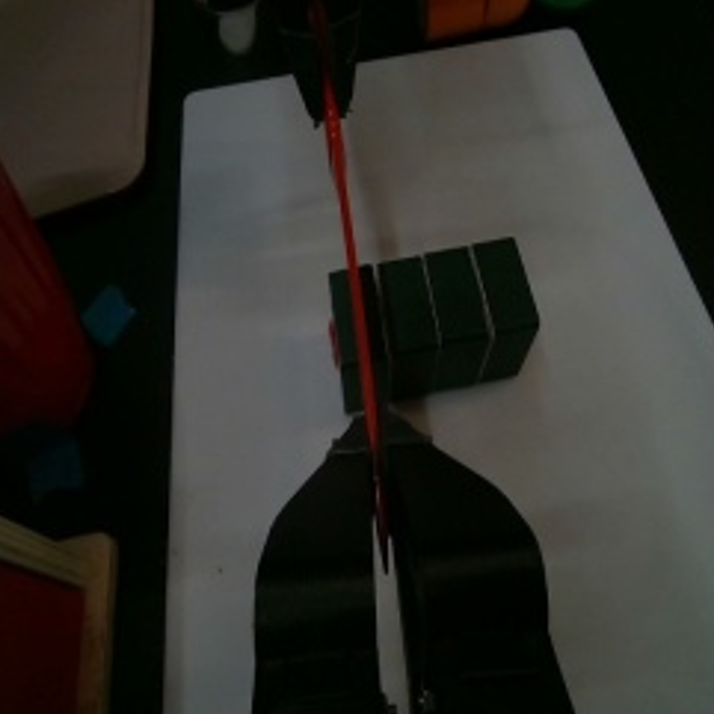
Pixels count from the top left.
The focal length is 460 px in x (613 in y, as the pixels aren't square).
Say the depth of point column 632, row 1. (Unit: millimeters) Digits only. 331
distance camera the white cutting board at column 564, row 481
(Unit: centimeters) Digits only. 19.9
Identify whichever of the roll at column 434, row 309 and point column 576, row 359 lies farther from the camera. point column 576, row 359
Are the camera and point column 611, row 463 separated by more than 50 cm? No
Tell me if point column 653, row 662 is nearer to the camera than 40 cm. Yes
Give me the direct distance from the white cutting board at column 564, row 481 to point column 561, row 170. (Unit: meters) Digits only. 0.146
